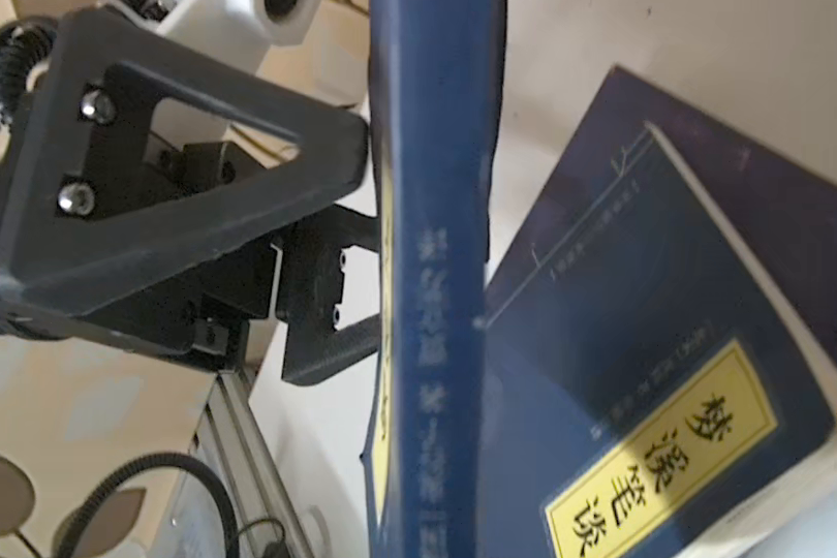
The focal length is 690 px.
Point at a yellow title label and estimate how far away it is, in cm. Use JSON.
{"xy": [710, 422], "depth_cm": 19.9}
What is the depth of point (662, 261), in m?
0.237
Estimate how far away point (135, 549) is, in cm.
68.9
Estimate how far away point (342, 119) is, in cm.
15.7
